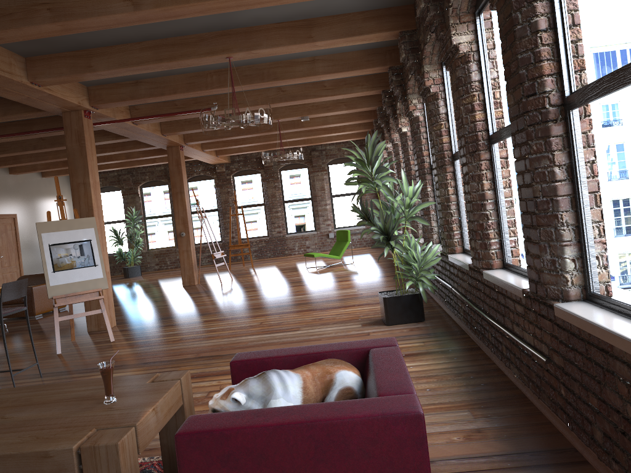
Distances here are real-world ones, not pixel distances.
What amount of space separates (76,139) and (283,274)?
18.5ft

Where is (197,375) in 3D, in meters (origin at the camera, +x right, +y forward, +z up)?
(-1.03, 4.77, -1.43)

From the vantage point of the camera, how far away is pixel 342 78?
883 centimetres

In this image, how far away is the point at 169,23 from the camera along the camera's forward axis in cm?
560

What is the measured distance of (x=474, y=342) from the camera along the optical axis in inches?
189

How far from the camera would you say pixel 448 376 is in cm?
396

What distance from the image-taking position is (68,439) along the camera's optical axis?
2.07 meters

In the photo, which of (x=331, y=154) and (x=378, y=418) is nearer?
(x=378, y=418)

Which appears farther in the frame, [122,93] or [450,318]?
[122,93]

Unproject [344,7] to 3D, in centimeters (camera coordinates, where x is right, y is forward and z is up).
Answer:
(30, 572, 213)

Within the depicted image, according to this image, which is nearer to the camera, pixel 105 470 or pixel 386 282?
pixel 105 470

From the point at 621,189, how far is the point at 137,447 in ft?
7.43

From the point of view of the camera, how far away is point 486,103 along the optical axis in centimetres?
422

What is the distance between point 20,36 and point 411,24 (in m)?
3.79

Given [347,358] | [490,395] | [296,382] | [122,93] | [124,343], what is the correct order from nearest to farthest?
[296,382] → [347,358] → [490,395] → [124,343] → [122,93]

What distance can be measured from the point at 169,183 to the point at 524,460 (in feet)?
50.6

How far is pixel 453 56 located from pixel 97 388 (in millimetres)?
3517

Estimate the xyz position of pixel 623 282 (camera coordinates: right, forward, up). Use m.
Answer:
(1.36, 2.42, -0.32)

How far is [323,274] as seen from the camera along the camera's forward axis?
11205 mm

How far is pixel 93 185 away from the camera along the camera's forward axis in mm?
7649

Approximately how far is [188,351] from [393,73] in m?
4.39

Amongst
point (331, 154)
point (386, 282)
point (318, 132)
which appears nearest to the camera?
point (386, 282)

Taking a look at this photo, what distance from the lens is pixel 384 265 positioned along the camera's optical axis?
11595 millimetres
